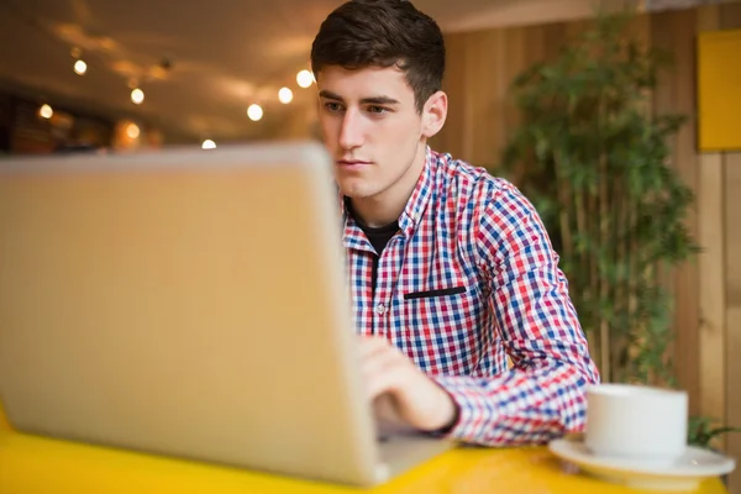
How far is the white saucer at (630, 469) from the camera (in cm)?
79.0
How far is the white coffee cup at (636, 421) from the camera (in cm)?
81.8
